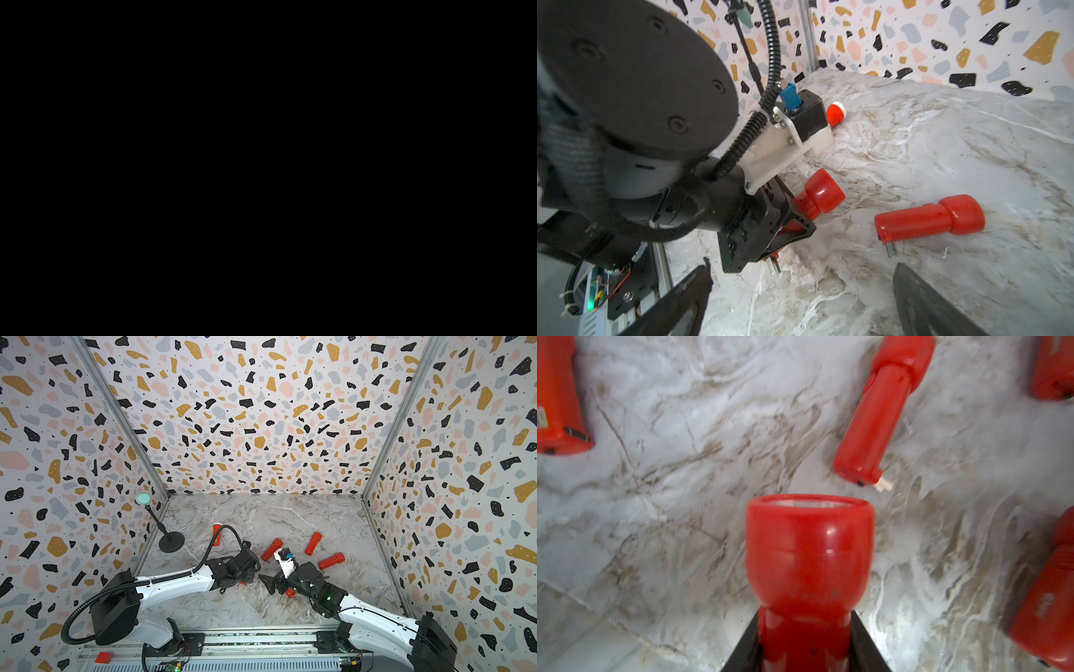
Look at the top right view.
**Question:** In 3D, how far are the fingertips from the plug at <773, 265>? [metres] Number only.
**Answer:** 0.145

